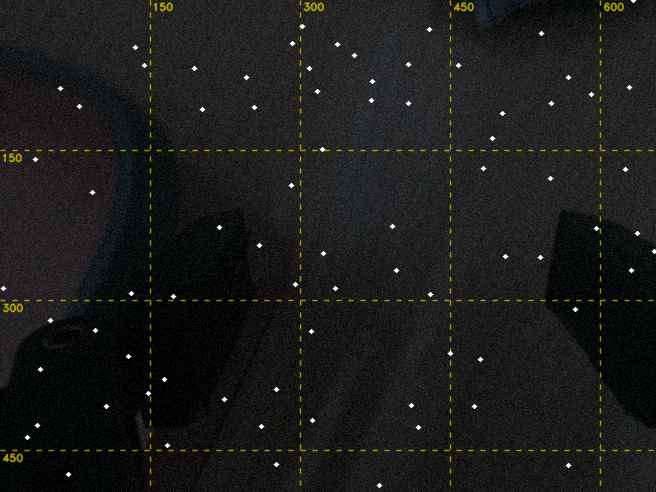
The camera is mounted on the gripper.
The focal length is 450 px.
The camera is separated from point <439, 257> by 15.8 cm.
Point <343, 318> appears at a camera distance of 16.7 cm.
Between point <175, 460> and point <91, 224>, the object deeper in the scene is point <91, 224>.
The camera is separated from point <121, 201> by 9.6 cm.
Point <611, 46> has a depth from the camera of 15.0 cm.
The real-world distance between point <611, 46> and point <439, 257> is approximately 9.8 cm.
